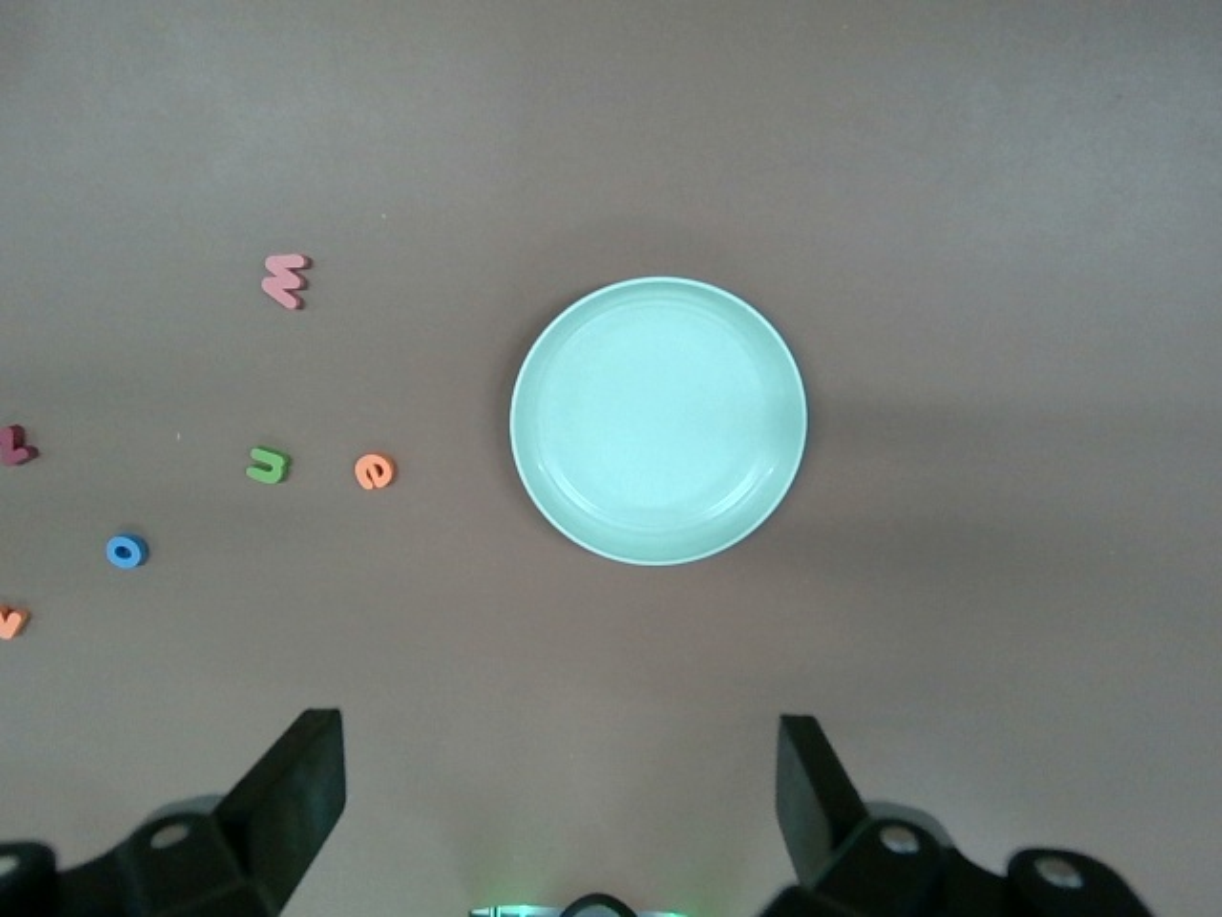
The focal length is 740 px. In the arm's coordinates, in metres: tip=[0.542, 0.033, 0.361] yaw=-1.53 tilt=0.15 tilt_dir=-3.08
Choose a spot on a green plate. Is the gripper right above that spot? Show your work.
Green plate: at (659, 423)
Where the gripper would land: (592, 409)
Gap right in the image ≈ 0.047 m
Gap up in the image ≈ -0.011 m
Image right, in the arm's axes = (cos(yaw), sin(yaw)) = (cos(-1.53), sin(-1.53)) = (0.041, -0.999)
Image up, in the arm's axes = (-sin(yaw), cos(yaw)) = (0.999, 0.041)
Move = gap right * image right + gap up * image up = 0.047 * (0.041, -0.999) + (-0.011) * (0.999, 0.041) = (-0.009, -0.047) m
Goal = tip + move = (0.542, 0.033) + (-0.009, -0.047) = (0.533, -0.014) m
Length of the move = sqrt((-0.009)^2 + (-0.047)^2) = 0.048 m
Lined up (within 0.02 m)? 0.048 >= 0.02, so no
